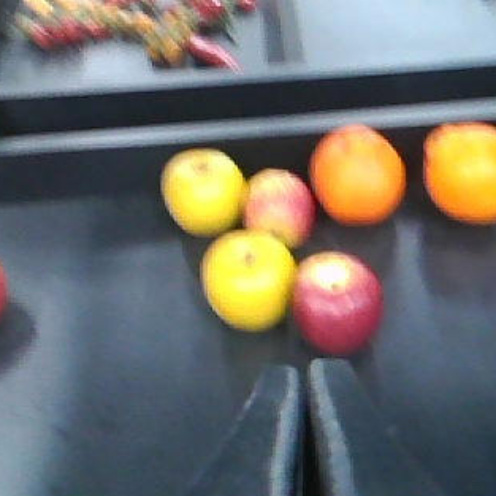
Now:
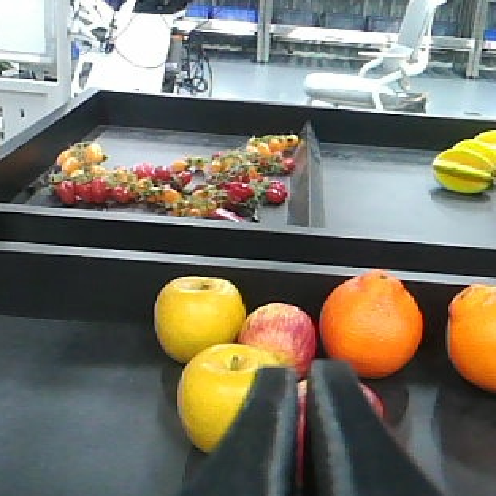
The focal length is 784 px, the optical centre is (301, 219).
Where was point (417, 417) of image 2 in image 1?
[406, 258]
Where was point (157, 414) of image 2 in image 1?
[188, 291]
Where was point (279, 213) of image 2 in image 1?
[253, 22]
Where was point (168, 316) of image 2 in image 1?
[178, 202]
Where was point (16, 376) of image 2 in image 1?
[59, 272]
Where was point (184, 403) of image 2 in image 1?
[211, 294]
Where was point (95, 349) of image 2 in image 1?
[118, 230]
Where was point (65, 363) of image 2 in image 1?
[97, 250]
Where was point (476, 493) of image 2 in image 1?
[458, 327]
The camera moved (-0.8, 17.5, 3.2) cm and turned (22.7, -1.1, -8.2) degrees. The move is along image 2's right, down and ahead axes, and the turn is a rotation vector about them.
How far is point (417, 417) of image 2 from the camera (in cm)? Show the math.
Same point in image 1: (406, 258)
Lens distortion: small
Corrected for the turn = (406, 258) rotated by (-22.7, 1.1, 8.2) degrees = (403, 612)
Shift in y = 612 − 417 = 195 px
Pixels from centre = 612 − 219 = 393 px
Depth = (focal length × move down − pixels from centre × move ahead) / shift = (784 × 17.5 − 393 × 3.2) / 195 = (13720 − 1257.6) / 195 = 12462.4 / 195 = 63.9 cm
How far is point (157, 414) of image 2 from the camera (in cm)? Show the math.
Same point in image 1: (188, 291)
Lens distortion: small
Corrected for the turn = (188, 291) rotated by (-22.7, 1.1, 8.2) degrees = (156, 614)
Shift in y = 614 − 414 = 200 px
Pixels from centre = 614 − 219 = 395 px
Depth = (focal length × move down − pixels from centre × move ahead) / shift = (784 × 17.5 − 395 × 3.2) / 200 = (13720 − 1264) / 200 = 12456 / 200 = 62.3 cm
